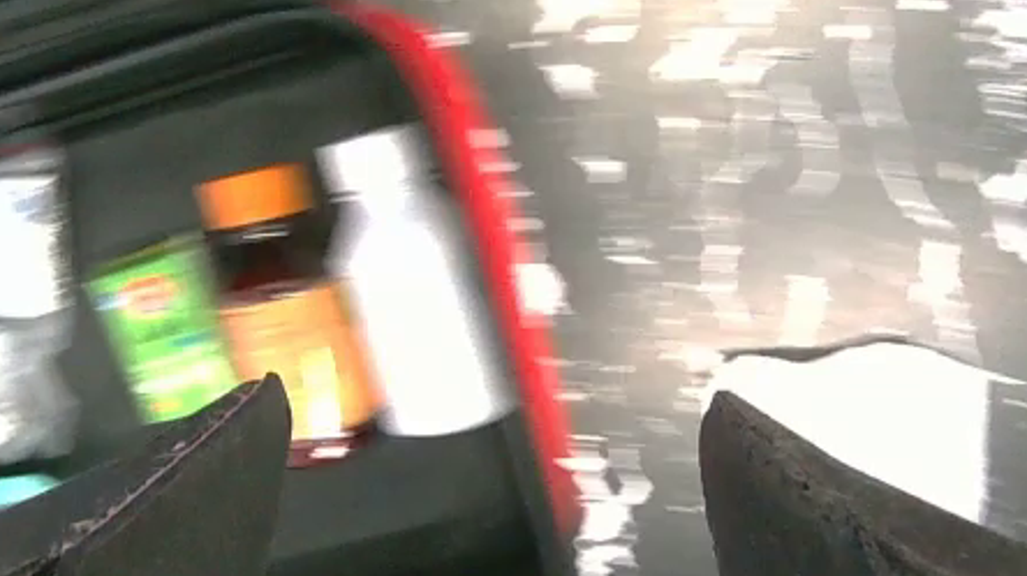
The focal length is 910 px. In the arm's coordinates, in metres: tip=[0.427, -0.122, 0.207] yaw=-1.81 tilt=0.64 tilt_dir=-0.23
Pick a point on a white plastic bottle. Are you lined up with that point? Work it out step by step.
White plastic bottle: pixel (405, 271)
Where the gripper would land if lowered straight down: (505, 213)
Offset right in the picture ≈ -0.031 m
Offset up in the picture ≈ -0.011 m
Picture right, in the arm's axes = (cos(yaw), sin(yaw)) = (cos(-1.81), sin(-1.81)) = (-0.237, -0.972)
Picture up, in the arm's axes = (-sin(yaw), cos(yaw)) = (0.972, -0.237)
Move = offset right × picture right + offset up × picture up = -0.031 × (-0.237, -0.972) + (-0.011) × (0.972, -0.237) = (-0.003, 0.033) m
New position = tip + move = (0.427, -0.122) + (-0.003, 0.033) = (0.424, -0.089) m
Length of the move = √((-0.003)² + 0.033²) = 0.033 m
Lined up (within 0.02 m)? 0.033 ≥ 0.02, so no
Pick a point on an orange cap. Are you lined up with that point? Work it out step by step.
Orange cap: pixel (234, 202)
Where the gripper would land if lowered straight down: (505, 213)
Offset right in the picture ≈ -0.087 m
Offset up in the picture ≈ 0.011 m
Picture right, in the arm's axes = (cos(yaw), sin(yaw)) = (cos(-1.81), sin(-1.81)) = (-0.237, -0.972)
Picture up, in the arm's axes = (-sin(yaw), cos(yaw)) = (0.972, -0.237)
Move = offset right × picture right + offset up × picture up = -0.087 × (-0.237, -0.972) + 0.011 × (0.972, -0.237) = (0.031, 0.082) m
New position = tip + move = (0.427, -0.122) + (0.031, 0.082) = (0.458, -0.040) m
Length of the move = √(0.031² + 0.082²) = 0.088 m
Lined up (within 0.02 m)? 0.088 ≥ 0.02, so no
